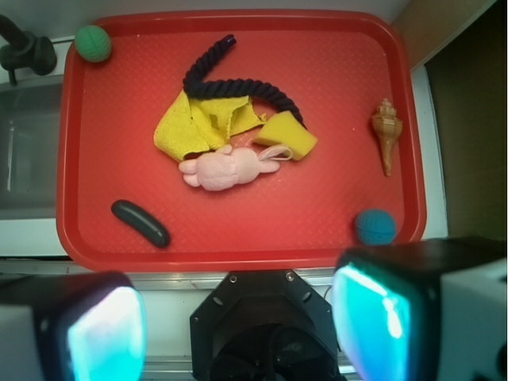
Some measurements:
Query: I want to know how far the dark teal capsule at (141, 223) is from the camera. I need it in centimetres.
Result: Its depth is about 27.2cm.
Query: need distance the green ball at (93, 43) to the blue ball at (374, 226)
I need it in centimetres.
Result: roughly 36.1cm
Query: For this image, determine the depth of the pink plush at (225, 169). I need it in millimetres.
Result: Somewhere near 253mm.
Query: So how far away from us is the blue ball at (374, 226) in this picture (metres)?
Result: Close to 0.259m.
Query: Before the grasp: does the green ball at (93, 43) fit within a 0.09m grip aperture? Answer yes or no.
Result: yes
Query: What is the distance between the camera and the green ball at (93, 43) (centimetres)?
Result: Approximately 27.7cm.
